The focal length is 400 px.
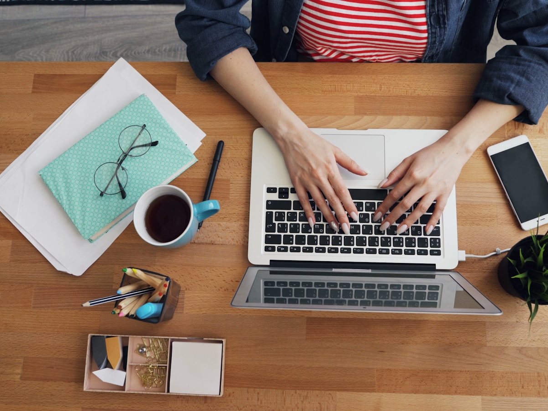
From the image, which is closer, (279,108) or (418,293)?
(418,293)

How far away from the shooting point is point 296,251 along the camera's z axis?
79cm

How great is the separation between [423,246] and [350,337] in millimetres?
226

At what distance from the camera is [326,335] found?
0.78m

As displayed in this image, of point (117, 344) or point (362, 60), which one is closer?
point (117, 344)

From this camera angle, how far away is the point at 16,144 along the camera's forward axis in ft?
2.91

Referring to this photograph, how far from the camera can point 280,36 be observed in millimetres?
928

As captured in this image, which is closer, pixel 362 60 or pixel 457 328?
pixel 457 328

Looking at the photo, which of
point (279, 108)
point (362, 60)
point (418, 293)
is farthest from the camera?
point (362, 60)

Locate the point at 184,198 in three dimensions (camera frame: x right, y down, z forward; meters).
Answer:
(-0.16, -0.01, 0.73)

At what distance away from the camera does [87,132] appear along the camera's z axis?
34.6 inches

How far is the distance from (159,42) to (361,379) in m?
1.59

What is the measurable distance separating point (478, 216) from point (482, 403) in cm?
35

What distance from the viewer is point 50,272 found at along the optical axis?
823mm

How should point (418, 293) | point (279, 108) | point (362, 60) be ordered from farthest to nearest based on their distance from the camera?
point (362, 60) > point (279, 108) > point (418, 293)

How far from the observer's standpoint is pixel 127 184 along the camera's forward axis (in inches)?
32.9

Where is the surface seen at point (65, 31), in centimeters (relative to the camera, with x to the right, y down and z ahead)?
(-92, -77, 179)

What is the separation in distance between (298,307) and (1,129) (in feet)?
2.50

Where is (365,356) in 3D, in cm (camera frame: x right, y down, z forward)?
(17, 29, 76)

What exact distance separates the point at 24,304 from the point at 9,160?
314mm

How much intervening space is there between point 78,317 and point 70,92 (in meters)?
0.49

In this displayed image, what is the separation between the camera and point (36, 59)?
1774 mm

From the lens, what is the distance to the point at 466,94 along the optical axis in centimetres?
87
